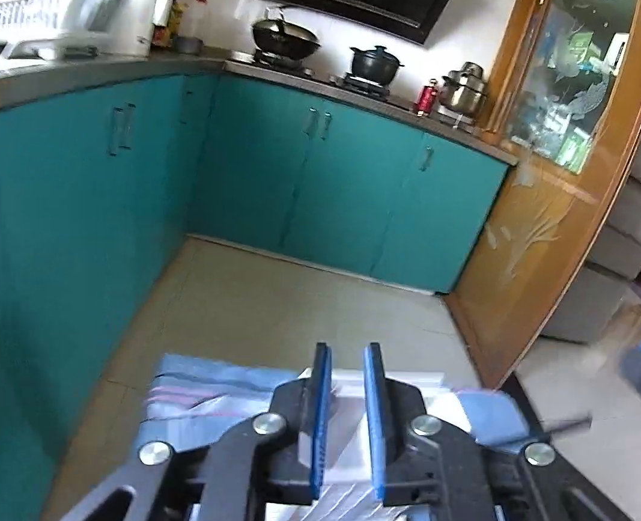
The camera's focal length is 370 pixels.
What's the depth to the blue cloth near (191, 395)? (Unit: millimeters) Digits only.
382
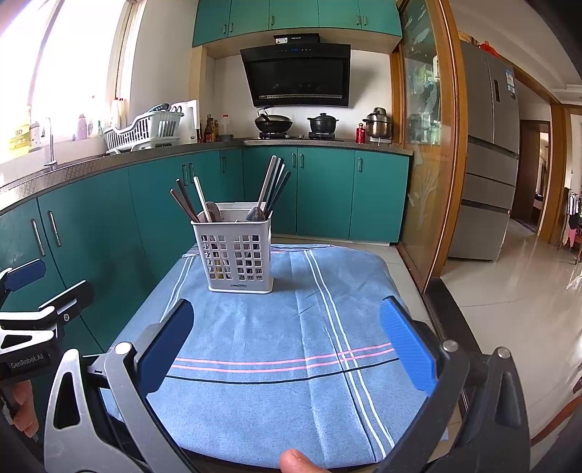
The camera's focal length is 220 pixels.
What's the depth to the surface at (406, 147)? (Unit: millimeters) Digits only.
1527
